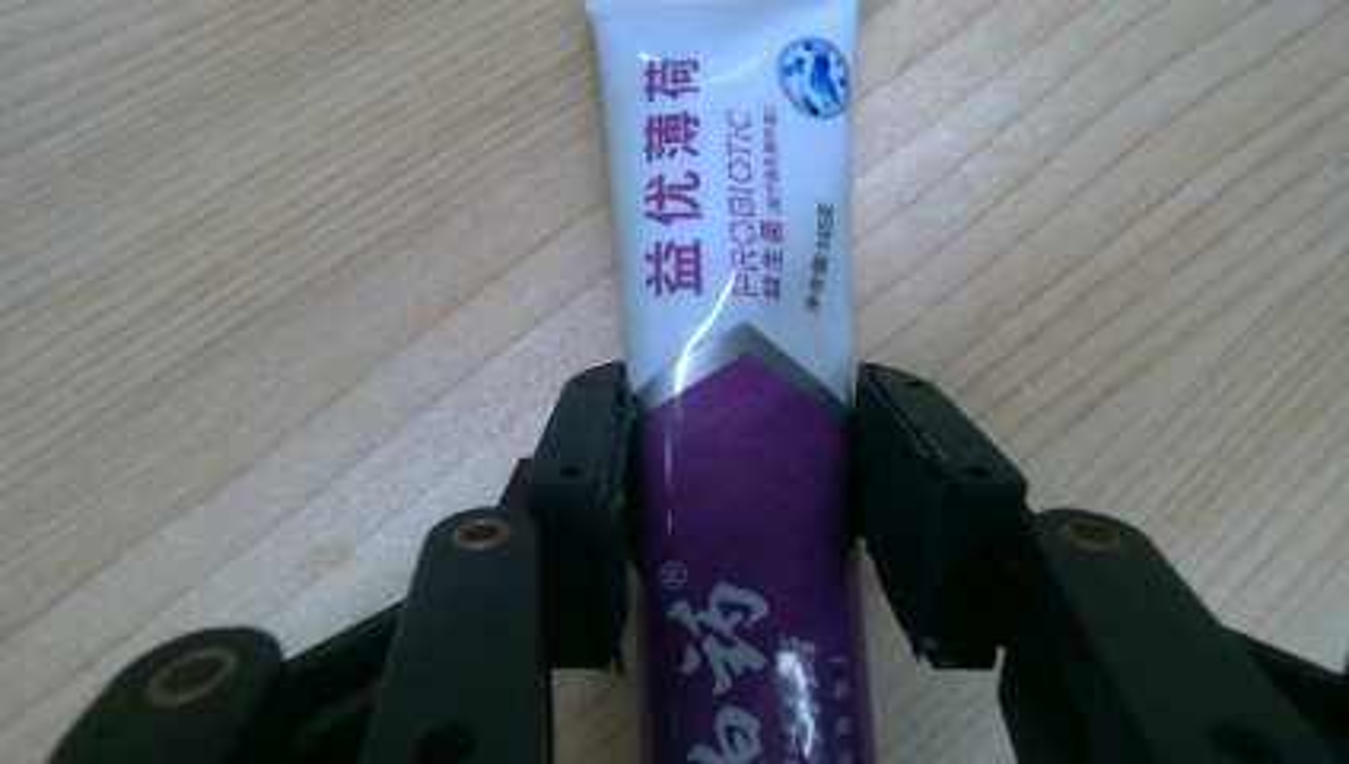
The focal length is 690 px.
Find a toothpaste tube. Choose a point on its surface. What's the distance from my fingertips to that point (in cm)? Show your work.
Where the fingertips would meet: at (733, 428), depth ≈ 11.4 cm
Toothpaste tube: at (723, 71), depth ≈ 9.2 cm
Ahead = object depth - fingertip depth = 9.2 - 11.4 = -2.2 cm
Right of the fingertips ≈ -0.3 cm
Down from the fingertips ≈ -4.9 cm
Straight-line distance = √(ahead² + right² + down²) = √((-2.2)² + (-0.3)² + (-4.9)²) = 5.4 cm
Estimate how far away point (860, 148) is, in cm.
11.9
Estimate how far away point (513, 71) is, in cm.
12.0
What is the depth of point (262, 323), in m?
0.11
